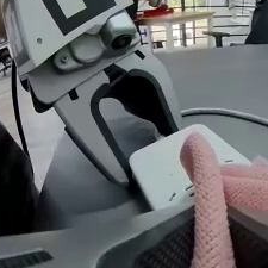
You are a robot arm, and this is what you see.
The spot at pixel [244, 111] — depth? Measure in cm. approximately 22.1 cm
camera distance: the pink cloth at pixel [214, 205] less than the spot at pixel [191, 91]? yes
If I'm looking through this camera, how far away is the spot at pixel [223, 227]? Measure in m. approximately 0.073 m
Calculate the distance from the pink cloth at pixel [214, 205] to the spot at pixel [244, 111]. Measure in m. approximately 0.195 m
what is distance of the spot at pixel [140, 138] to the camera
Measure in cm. approximately 23.6 cm
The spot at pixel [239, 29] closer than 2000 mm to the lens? no
